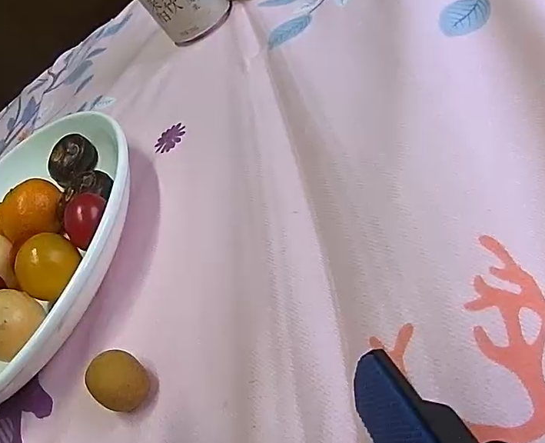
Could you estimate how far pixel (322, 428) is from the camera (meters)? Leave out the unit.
0.144
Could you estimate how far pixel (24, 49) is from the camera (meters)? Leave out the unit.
1.013
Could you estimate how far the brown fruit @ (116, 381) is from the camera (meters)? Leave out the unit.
0.179
